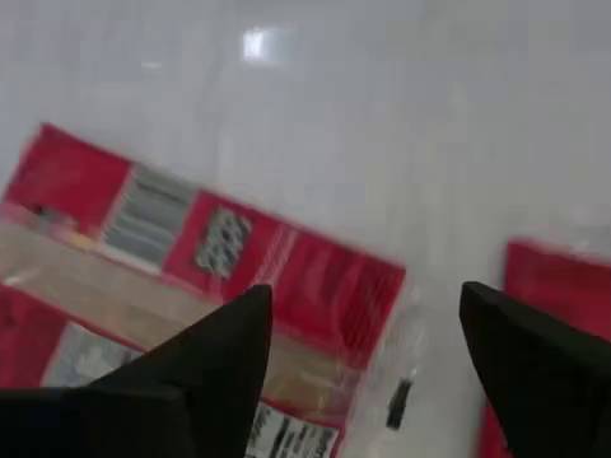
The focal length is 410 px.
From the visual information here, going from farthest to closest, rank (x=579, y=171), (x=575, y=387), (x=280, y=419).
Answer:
(x=579, y=171) > (x=280, y=419) > (x=575, y=387)

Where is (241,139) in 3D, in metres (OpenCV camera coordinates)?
(-0.029, -0.041, 0.193)

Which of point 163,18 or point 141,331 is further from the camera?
point 163,18

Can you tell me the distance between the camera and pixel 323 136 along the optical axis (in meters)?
0.192

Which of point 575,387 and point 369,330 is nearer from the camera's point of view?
point 575,387

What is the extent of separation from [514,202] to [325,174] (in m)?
0.088

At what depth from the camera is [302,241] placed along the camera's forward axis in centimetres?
17.0

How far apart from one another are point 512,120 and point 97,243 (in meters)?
0.194

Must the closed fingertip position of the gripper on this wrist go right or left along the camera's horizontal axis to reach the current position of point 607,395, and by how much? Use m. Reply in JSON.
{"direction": "right", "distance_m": 0.025}

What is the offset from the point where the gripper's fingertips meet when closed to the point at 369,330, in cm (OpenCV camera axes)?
(1.1, 2.3, 6.4)

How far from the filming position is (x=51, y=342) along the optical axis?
0.169 m

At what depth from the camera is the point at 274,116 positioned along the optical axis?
0.638 feet

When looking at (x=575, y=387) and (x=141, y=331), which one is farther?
(x=141, y=331)

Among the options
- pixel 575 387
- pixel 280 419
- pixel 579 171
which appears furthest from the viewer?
pixel 579 171

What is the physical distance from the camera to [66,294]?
0.172 metres

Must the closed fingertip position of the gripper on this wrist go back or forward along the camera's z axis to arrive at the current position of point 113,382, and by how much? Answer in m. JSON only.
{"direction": "back", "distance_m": 0.048}

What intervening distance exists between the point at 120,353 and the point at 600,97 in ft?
0.806

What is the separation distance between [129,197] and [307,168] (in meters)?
0.078

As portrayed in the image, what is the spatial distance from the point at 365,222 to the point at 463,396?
3.35 inches

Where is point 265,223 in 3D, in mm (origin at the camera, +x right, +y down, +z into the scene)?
(-16, -2, 172)

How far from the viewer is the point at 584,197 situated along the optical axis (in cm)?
18.4

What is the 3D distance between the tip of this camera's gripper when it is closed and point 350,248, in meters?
0.067

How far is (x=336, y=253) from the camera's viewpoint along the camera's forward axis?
0.172 m

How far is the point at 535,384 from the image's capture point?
7.0 cm

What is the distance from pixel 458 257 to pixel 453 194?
0.029 m

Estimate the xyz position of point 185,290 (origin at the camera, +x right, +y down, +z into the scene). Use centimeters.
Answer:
(-4.8, 2.5, 16.8)

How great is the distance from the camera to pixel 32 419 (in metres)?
0.036
